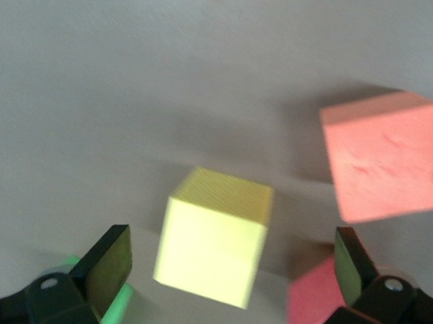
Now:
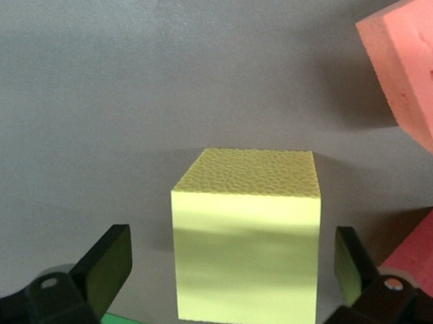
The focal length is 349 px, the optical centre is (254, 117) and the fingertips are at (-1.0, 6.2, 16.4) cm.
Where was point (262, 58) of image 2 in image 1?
[253, 117]
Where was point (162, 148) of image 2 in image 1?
[167, 159]
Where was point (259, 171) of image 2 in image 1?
[232, 196]
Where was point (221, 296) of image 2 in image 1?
[185, 271]
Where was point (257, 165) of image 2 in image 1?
[232, 191]
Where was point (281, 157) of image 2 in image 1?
[250, 187]
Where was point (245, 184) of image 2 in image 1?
[220, 204]
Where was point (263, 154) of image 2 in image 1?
[237, 182]
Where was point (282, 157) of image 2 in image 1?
[250, 188]
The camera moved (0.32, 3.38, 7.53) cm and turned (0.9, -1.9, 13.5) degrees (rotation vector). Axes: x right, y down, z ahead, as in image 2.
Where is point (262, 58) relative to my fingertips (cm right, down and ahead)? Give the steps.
Same point in image 1: (253, 117)
Lens distortion: small
Without the rotation = (253, 117) rotated by (-0.9, 1.9, -13.5) degrees = (265, 121)
Parallax in y = 121 − 58 = 63 px
Pixels from centre = 121 − 117 = 4 px
Depth = (focal length × move down − pixels from centre × move ahead) / parallax = (349 × 3.38 − 4 × 7.53) / 63 = (1179.62 − 30.12) / 63 = 1149.5 / 63 = 18.2 cm
Right of the camera = (x − centre x) × depth / focal length = (262 − 254) × 18.2 / 349 = 0.4 cm
Down from the camera = (y − centre y) × depth / focal length = (58 − 117) × 18.2 / 349 = -3.1 cm
Offset = (right, down, depth) − fingertips = (0.4, -3.1, 18.2) − (-1.0, 6.2, 16.4) = (1.4, -9.3, 1.8) cm
Between the fingers? no
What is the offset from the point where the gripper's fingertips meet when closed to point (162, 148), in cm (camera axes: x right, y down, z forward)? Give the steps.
Same point in image 1: (167, 159)
Lens distortion: small
Without the rotation = (167, 159) rotated by (-0.9, 1.9, -13.5) degrees = (192, 182)
Parallax in y = 182 − 148 = 34 px
Pixels from centre = 182 − 117 = 65 px
Depth = (focal length × move down − pixels from centre × move ahead) / parallax = (349 × 3.38 − 65 × 7.53) / 34 = (1179.62 − 489.45) / 34 = 690.17 / 34 = 20.3 cm
Right of the camera = (x − centre x) × depth / focal length = (162 − 254) × 20.3 / 349 = -5.4 cm
Down from the camera = (y − centre y) × depth / focal length = (148 − 117) × 20.3 / 349 = 1.8 cm
Offset = (right, down, depth) − fingertips = (-5.4, 1.8, 20.3) − (-1.0, 6.2, 16.4) = (-4.4, -4.4, 3.9) cm
Between the fingers? no
